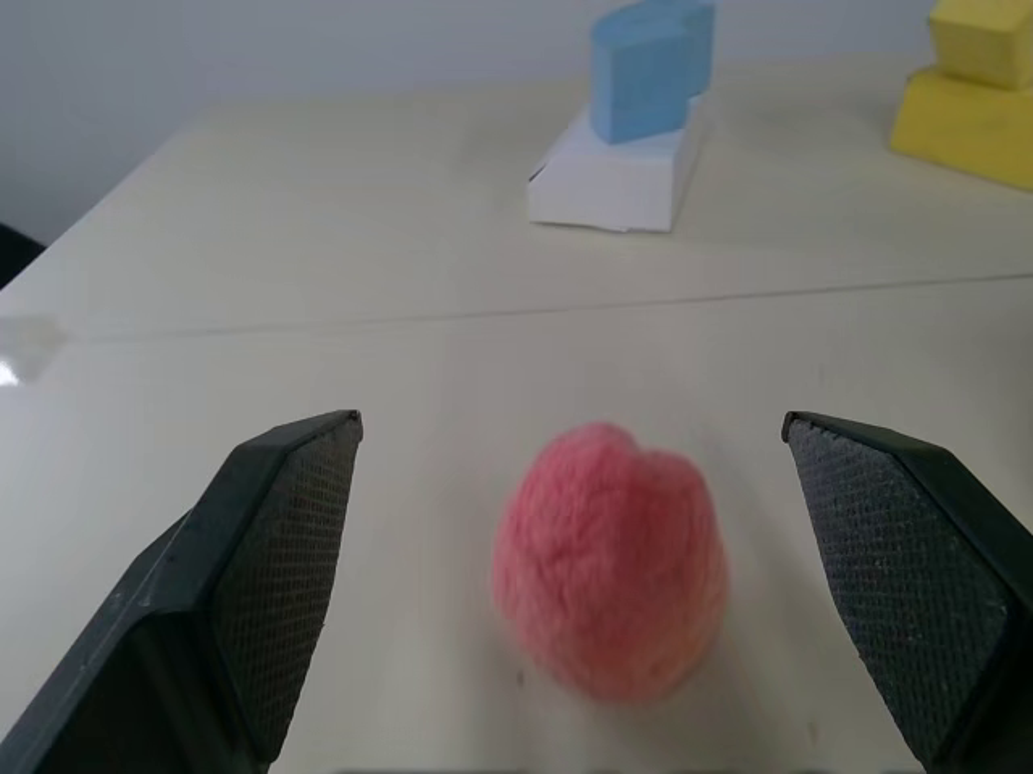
What's the pink-red peach's width?
Answer:
About 5.6 cm.
Depth reading at the pink-red peach?
Answer:
About 13.4 cm.
